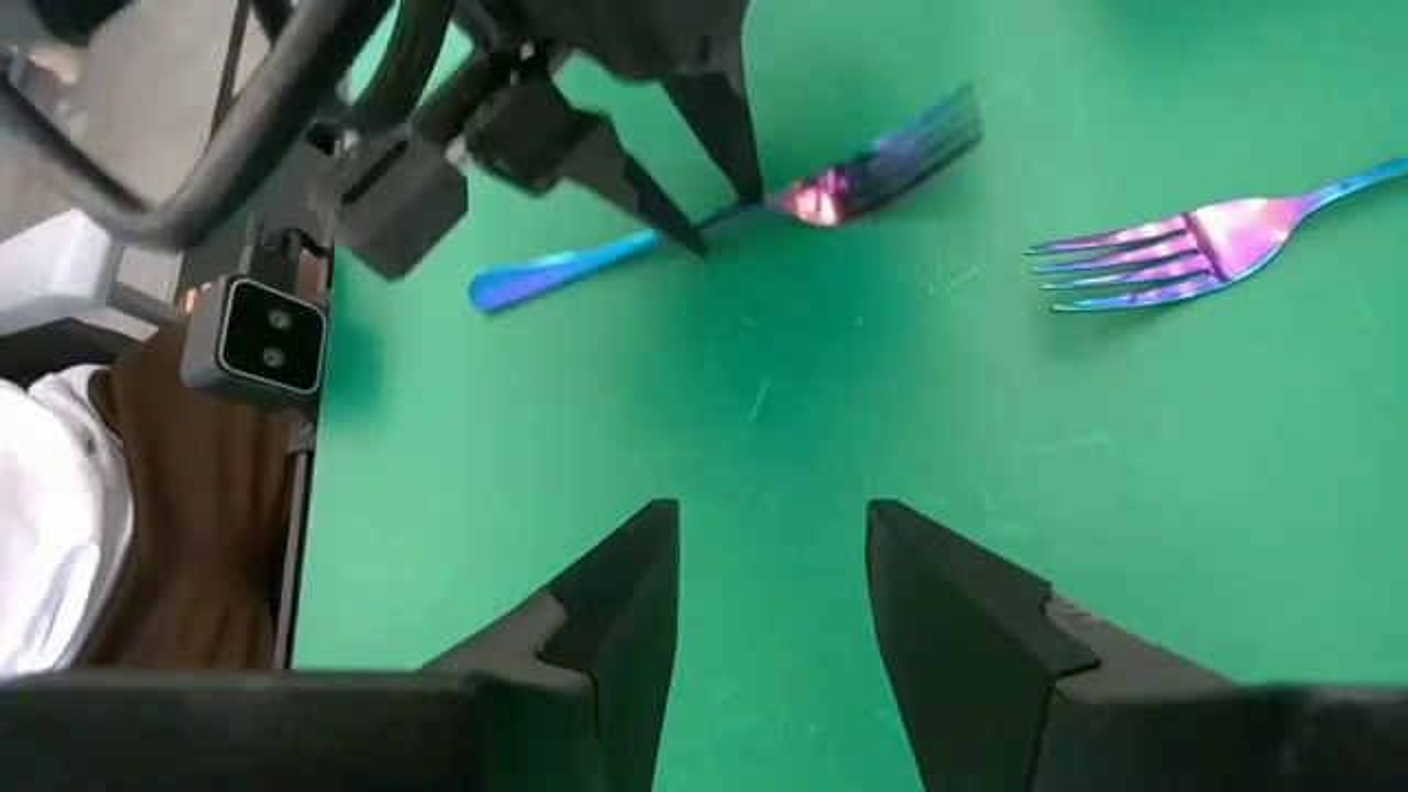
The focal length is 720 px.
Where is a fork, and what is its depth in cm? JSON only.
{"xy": [1180, 256], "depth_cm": 19.1}
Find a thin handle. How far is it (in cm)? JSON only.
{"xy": [1367, 177], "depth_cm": 17.7}
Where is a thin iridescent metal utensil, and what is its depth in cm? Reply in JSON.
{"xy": [863, 183], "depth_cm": 23.7}
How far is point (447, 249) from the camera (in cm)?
31.0
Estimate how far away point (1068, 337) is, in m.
0.198
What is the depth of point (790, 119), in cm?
25.7
